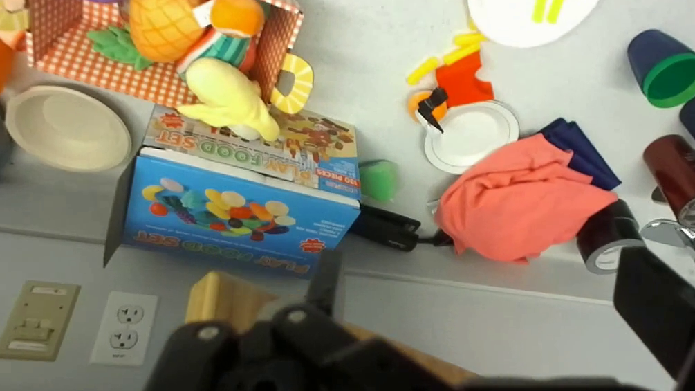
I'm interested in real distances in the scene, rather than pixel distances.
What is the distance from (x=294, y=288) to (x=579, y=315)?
0.595 meters

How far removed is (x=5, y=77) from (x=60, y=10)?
12.8 centimetres

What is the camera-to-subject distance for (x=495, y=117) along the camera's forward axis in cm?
77.3

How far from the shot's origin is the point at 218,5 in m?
0.527

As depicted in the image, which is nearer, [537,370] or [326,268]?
[326,268]

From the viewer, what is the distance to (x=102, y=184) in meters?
0.860

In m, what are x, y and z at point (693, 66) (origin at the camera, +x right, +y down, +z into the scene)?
(0.451, -0.169, 0.639)

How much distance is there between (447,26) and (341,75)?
0.523ft

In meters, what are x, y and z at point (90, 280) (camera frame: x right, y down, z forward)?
(-0.381, 0.127, 0.779)

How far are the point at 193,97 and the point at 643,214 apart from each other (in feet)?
2.847

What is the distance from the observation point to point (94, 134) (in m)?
0.769

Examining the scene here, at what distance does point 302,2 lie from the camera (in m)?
0.641

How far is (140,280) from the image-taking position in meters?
0.801

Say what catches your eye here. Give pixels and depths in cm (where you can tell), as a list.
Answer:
- counter (362, 41): 68.3 cm
- door (234, 298)

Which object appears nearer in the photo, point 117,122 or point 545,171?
point 117,122

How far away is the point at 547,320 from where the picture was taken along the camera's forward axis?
98.7 cm

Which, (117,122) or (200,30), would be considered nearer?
(200,30)

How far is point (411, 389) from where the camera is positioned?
8.5 cm
